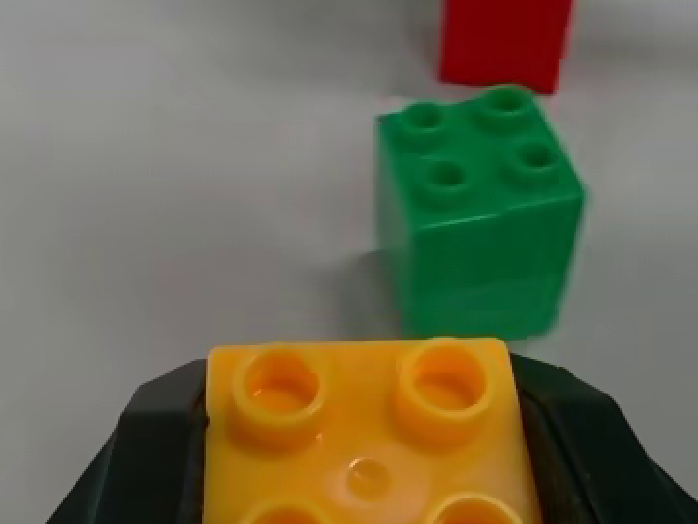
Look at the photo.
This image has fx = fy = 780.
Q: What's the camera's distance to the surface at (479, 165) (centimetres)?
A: Estimated at 13.9 centimetres.
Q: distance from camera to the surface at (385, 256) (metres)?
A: It's about 0.160 metres away.
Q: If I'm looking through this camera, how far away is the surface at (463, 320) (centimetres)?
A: Approximately 14.6 centimetres.
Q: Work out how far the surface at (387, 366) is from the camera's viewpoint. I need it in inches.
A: 3.3 inches, roughly.
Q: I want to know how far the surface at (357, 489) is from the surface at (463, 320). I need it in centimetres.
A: Around 7.5 centimetres, point to point.
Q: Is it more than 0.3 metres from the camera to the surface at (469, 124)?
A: No
